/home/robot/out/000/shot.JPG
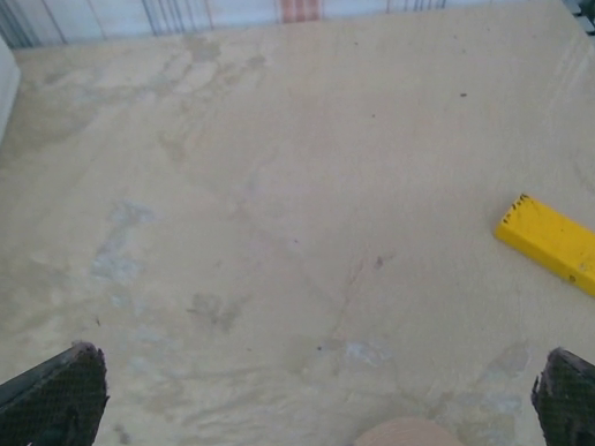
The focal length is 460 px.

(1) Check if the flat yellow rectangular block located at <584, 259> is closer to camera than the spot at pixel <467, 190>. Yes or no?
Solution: Yes
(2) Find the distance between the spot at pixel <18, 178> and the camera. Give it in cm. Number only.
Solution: 32.2
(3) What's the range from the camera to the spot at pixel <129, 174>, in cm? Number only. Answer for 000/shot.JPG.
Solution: 31.7
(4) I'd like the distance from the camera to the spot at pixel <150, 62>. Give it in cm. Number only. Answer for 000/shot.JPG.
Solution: 38.2
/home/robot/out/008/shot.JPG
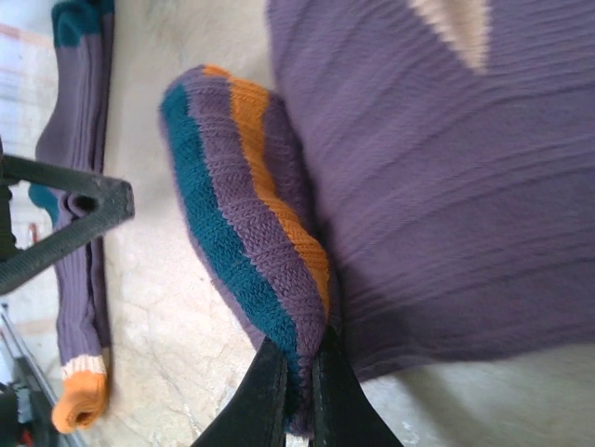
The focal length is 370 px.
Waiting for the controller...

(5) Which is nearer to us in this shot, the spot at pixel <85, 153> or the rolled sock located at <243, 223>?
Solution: rolled sock located at <243, 223>
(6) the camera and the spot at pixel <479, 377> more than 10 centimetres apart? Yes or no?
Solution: No
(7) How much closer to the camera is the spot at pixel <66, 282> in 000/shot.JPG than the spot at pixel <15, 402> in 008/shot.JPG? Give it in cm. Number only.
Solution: 10.9
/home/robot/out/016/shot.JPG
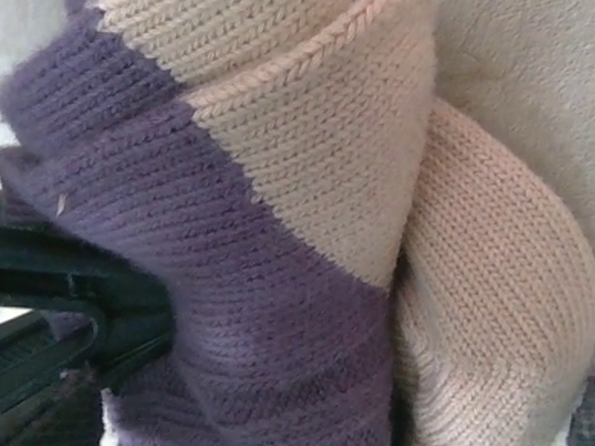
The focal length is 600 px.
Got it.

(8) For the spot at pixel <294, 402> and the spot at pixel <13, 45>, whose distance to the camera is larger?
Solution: spot at pixel <13, 45>
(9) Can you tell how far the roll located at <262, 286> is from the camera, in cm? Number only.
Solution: 7.6
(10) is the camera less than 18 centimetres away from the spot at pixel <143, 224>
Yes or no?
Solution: Yes
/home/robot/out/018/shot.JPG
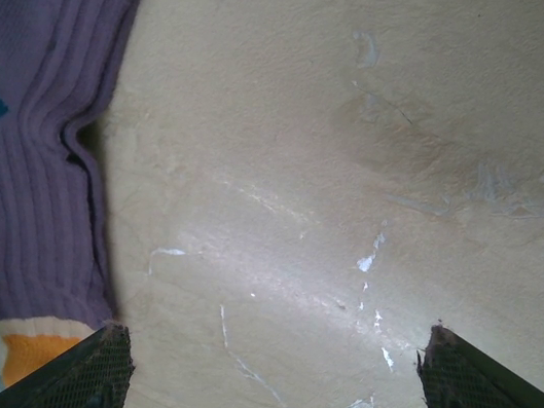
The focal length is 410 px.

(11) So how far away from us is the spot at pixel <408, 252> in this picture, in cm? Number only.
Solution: 16.9
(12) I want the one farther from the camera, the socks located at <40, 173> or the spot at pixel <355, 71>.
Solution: socks located at <40, 173>
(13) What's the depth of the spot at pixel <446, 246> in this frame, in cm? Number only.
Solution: 16.4
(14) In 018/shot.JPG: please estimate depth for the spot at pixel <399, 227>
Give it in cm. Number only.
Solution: 16.9
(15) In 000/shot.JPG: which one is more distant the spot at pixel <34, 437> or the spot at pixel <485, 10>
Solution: spot at pixel <485, 10>
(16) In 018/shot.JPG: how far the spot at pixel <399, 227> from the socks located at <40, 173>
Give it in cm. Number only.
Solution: 18.4
